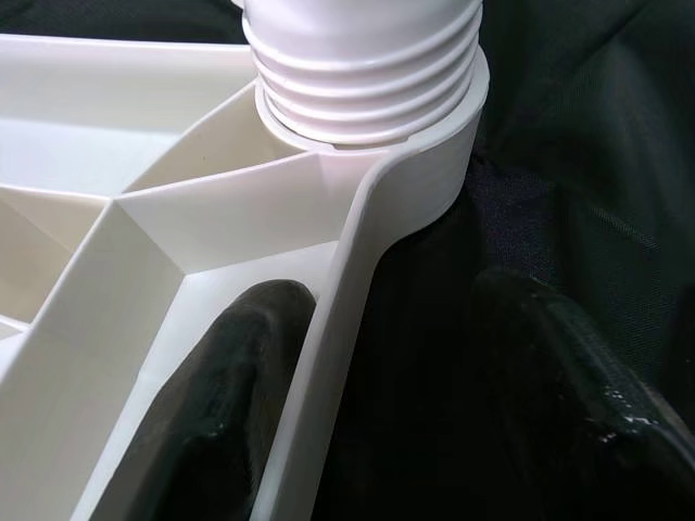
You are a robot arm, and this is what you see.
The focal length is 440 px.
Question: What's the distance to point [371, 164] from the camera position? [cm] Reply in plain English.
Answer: In camera coordinates, point [371, 164] has a depth of 10 centimeters.

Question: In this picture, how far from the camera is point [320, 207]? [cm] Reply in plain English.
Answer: By my estimate, point [320, 207] is 12 centimeters from the camera.

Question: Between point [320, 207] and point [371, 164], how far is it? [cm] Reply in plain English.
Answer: The segment joining point [371, 164] and point [320, 207] has a length of 2 centimeters.

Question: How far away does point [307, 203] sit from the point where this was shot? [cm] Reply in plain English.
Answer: From where the picture was taken, point [307, 203] is about 12 centimeters away.

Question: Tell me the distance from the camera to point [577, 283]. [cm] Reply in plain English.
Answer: By my estimate, point [577, 283] is 12 centimeters from the camera.

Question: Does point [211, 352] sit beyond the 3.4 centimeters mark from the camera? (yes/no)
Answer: yes

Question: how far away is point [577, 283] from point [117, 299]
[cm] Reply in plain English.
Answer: distance from point [117, 299] to point [577, 283] is roughly 12 centimeters

